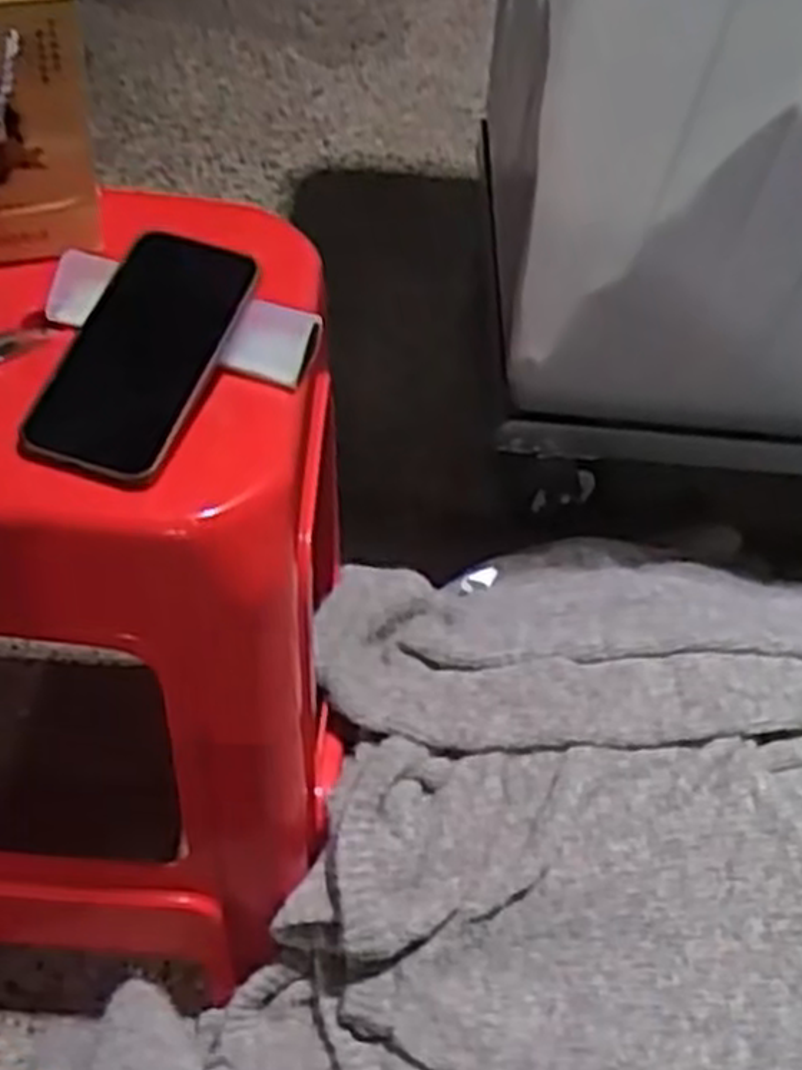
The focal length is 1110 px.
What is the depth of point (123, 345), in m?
0.58
